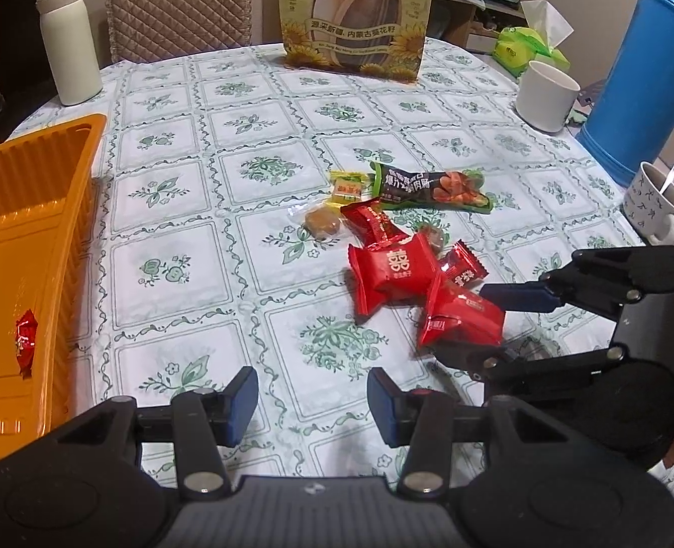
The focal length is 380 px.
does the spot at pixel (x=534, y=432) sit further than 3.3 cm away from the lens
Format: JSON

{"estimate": true}

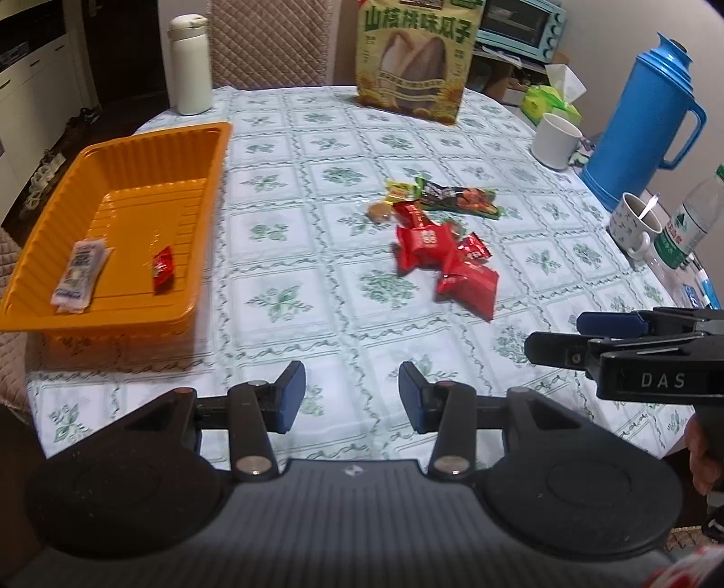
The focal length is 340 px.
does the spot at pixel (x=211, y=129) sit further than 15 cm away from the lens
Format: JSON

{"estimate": true}

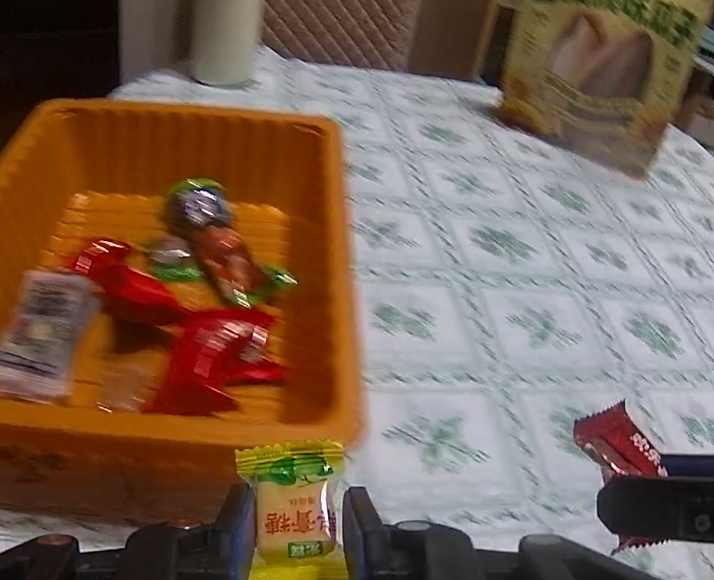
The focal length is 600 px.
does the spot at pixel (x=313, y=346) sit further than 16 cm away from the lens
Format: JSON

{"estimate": true}

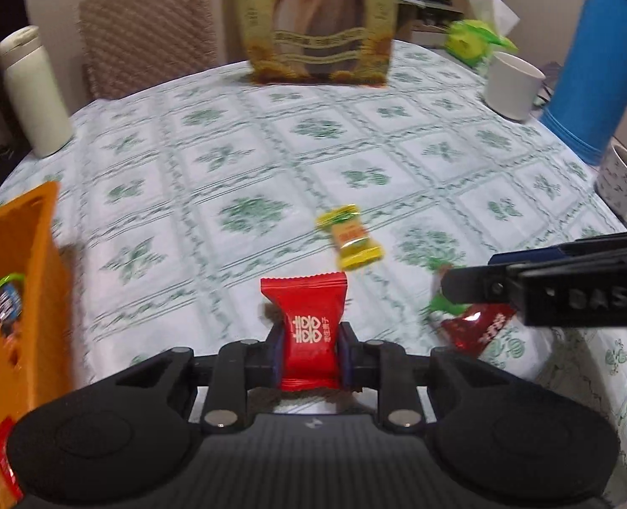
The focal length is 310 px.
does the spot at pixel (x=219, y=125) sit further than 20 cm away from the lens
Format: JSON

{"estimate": true}

